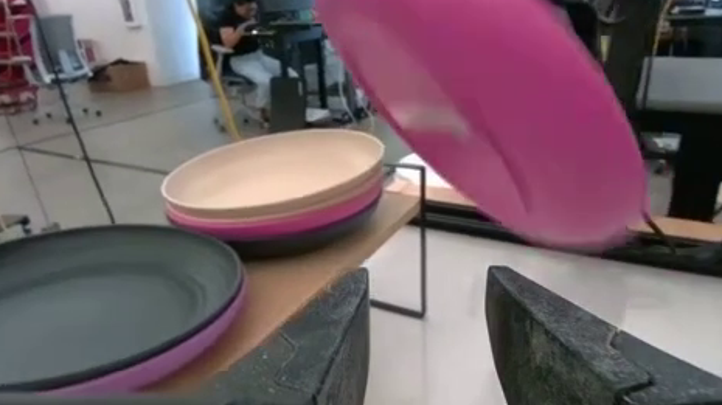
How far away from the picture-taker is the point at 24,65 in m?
4.927

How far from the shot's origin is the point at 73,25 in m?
5.226

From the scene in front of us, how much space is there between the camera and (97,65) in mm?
5436

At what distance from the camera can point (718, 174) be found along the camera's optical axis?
2.849ft

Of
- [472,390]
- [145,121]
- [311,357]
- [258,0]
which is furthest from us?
[145,121]

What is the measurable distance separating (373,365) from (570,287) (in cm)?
27.3

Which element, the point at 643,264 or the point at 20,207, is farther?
the point at 20,207

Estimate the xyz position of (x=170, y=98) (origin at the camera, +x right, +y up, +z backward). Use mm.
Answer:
(-2005, 1095, -5378)

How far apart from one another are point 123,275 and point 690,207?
3.113 feet

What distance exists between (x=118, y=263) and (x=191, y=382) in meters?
0.140

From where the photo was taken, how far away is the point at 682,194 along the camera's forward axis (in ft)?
2.963

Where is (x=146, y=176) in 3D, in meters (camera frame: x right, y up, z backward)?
(-1.474, 0.181, -3.522)

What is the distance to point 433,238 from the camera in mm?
765

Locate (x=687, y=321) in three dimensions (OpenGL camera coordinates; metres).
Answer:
(0.358, -0.131, -0.531)

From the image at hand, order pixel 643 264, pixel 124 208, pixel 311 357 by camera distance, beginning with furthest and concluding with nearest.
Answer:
pixel 124 208
pixel 643 264
pixel 311 357

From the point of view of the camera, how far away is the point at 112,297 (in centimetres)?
34.7

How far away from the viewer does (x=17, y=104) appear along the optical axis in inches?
192.95

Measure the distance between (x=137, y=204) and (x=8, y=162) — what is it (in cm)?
164.4

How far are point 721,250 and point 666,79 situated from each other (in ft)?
1.810

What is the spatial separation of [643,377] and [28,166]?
4569 millimetres

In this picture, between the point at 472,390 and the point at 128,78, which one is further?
the point at 128,78

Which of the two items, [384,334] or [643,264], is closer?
[384,334]

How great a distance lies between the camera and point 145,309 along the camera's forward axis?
33.5cm
